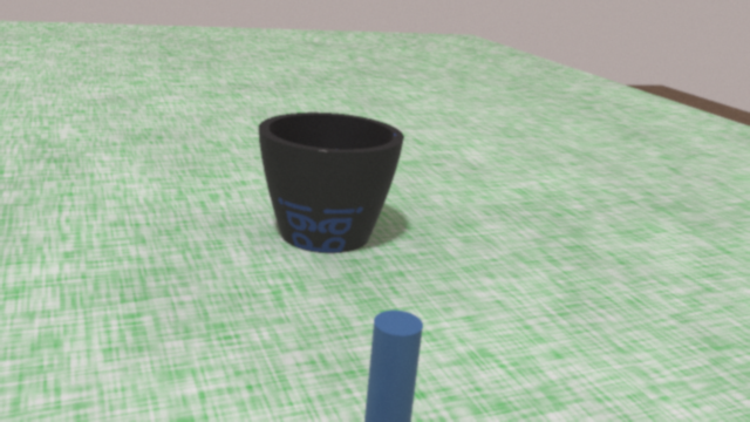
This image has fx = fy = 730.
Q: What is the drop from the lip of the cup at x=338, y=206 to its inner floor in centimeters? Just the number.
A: 4.6
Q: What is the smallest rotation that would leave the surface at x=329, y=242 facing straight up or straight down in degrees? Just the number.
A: 72
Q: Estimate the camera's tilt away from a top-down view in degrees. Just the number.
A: 69
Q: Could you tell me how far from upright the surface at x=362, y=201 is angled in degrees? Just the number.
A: 14
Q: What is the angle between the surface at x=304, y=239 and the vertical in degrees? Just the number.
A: 18
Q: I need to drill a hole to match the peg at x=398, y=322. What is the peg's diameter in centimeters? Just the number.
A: 0.9
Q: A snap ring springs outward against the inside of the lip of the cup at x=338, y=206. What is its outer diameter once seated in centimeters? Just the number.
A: 5.8
